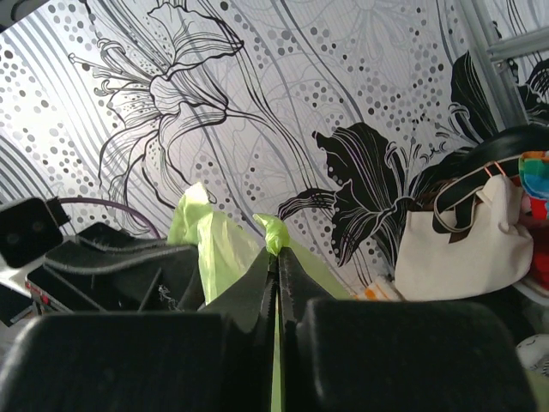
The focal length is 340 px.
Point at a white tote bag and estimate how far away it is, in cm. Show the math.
Location: (437, 269)
Opposite edges: (399, 252), (524, 227)
Apparent size = √((524 − 399)² + (252 − 227)²) = 127 px
Real size ≈ 25.8 cm
Distance = focal length × real size ÷ apparent size = 340 × 25.8 ÷ 127 = 69.1 cm
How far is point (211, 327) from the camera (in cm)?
3.4
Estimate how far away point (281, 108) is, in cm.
71.2
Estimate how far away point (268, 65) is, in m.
0.685
